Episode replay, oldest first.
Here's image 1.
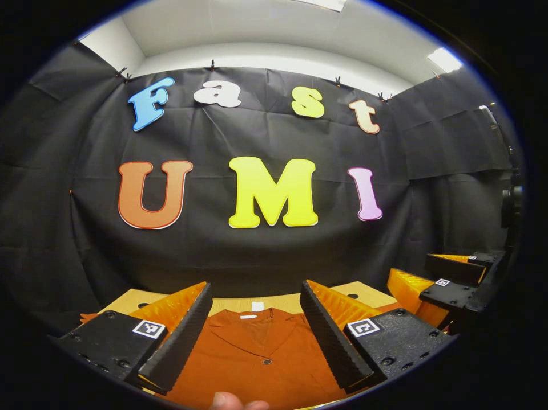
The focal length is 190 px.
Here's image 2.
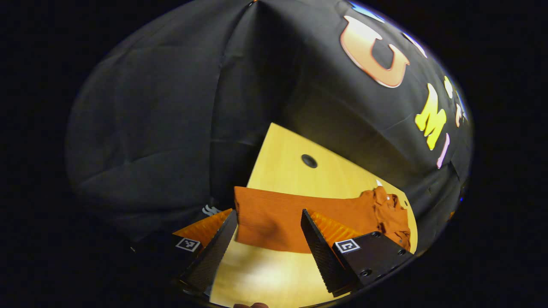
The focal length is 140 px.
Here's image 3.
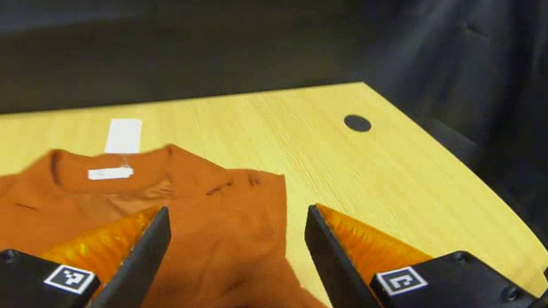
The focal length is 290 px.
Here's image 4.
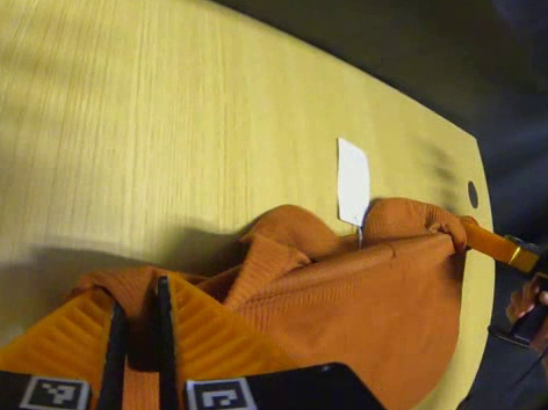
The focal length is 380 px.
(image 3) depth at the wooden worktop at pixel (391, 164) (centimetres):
45.9
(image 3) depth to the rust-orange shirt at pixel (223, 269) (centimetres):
26.9
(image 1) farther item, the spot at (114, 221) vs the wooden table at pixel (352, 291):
wooden table at pixel (352, 291)
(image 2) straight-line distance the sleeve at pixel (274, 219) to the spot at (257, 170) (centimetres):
10.9
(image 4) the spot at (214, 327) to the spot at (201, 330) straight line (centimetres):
0.5
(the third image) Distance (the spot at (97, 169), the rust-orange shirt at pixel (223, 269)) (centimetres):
22.4
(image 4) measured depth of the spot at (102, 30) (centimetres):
21.8
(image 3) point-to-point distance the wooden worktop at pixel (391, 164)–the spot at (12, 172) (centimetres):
61.2
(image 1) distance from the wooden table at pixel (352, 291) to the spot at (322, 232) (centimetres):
34.9
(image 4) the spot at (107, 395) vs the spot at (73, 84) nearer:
spot at (107, 395)
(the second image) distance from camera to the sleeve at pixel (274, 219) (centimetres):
18.8
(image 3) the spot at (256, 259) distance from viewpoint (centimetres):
28.8
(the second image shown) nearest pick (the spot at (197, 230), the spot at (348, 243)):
spot at (348, 243)
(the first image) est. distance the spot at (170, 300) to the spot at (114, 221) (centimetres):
71.6
